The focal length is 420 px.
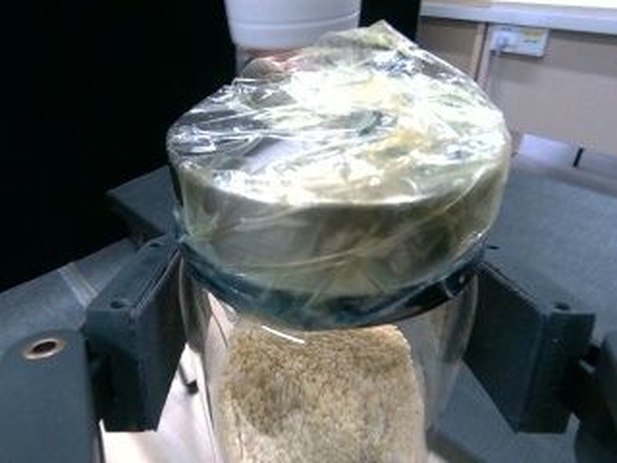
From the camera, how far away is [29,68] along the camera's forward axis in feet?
3.087

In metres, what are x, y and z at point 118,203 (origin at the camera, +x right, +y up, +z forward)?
(-0.127, 0.019, 0.272)

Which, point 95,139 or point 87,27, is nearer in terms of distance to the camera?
point 87,27

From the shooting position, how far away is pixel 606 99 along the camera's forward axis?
4.441 ft

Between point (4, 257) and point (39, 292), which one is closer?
point (4, 257)

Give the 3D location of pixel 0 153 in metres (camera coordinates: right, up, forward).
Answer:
(-0.766, 0.195, 0.989)

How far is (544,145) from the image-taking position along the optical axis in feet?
7.123

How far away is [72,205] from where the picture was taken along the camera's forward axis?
118.3 centimetres

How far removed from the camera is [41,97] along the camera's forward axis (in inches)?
38.83

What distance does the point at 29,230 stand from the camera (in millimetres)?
1139

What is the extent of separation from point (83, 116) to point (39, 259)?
1.518 feet

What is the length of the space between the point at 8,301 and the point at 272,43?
1578 millimetres

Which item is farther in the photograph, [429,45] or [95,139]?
[429,45]

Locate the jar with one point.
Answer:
(326,290)

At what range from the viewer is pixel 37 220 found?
1.137 meters

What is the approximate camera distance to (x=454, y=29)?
61.55 inches

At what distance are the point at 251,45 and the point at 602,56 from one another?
1.515m

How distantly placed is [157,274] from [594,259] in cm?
21.8
